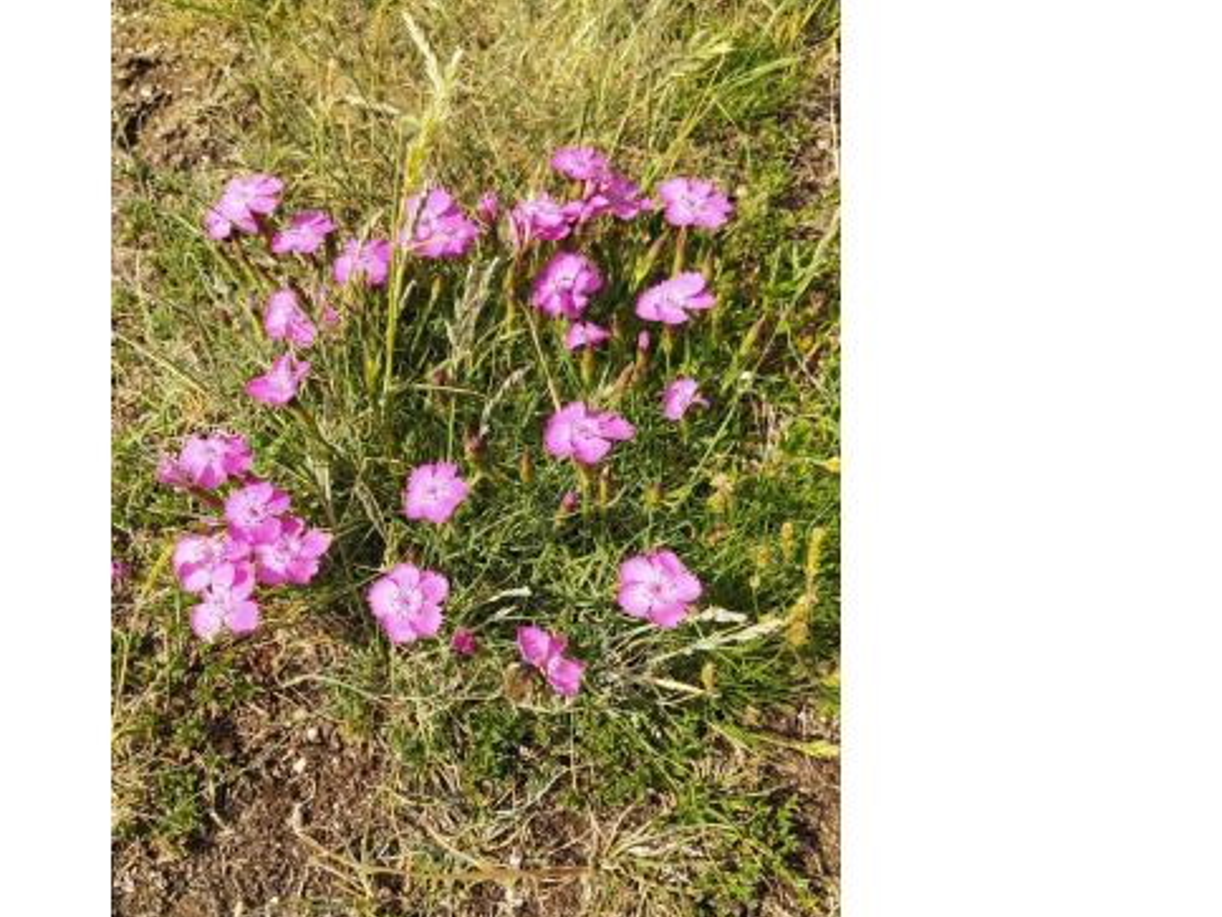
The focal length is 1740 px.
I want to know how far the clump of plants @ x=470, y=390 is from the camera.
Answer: 532 millimeters
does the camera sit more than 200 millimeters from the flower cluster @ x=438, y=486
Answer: yes
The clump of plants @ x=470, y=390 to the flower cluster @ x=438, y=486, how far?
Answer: 32 millimeters
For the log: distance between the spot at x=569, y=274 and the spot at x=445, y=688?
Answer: 131 millimeters
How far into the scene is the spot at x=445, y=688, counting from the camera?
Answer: 517 millimeters
